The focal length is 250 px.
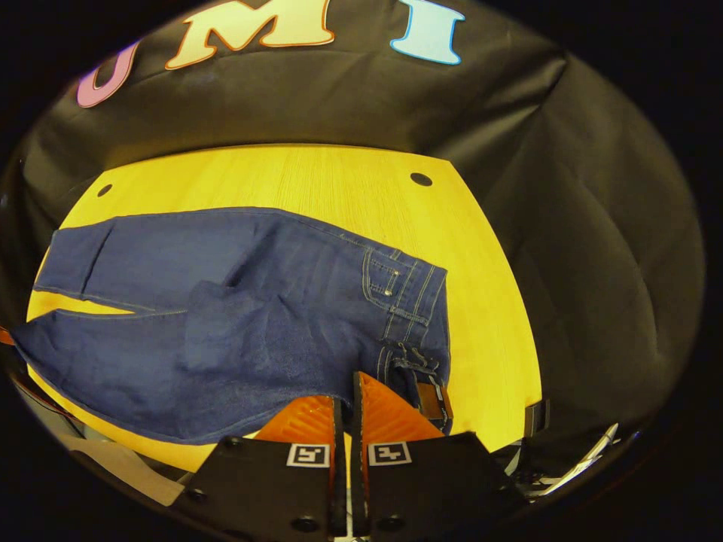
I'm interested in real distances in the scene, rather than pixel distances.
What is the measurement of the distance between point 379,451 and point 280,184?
46.3cm

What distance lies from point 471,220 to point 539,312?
427 mm

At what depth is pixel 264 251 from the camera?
0.927 ft

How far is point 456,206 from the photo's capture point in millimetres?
485

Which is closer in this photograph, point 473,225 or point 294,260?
point 294,260

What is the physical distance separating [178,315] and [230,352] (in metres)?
0.102

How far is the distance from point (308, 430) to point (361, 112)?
59.7cm

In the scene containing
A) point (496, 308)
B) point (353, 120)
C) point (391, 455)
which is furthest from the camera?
point (353, 120)

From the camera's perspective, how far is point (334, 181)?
0.442 meters

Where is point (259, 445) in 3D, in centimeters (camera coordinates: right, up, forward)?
(-3.7, -7.5, 6.3)

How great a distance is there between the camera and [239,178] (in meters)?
0.404

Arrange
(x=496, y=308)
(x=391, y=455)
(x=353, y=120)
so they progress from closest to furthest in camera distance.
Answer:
1. (x=391, y=455)
2. (x=496, y=308)
3. (x=353, y=120)

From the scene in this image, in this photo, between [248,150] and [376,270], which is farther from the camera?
[248,150]

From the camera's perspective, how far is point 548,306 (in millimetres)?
562

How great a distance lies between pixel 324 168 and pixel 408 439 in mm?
511

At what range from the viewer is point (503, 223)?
2.184ft

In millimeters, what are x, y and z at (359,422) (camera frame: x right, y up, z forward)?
(0, -77, 90)

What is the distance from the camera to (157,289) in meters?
0.245

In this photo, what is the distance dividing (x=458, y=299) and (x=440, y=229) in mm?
160

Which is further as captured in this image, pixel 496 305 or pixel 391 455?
pixel 496 305

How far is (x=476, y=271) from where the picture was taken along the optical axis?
1.309ft

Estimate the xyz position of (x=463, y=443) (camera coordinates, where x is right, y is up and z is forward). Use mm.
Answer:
(41, -74, 64)

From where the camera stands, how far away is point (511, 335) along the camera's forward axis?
0.332 m
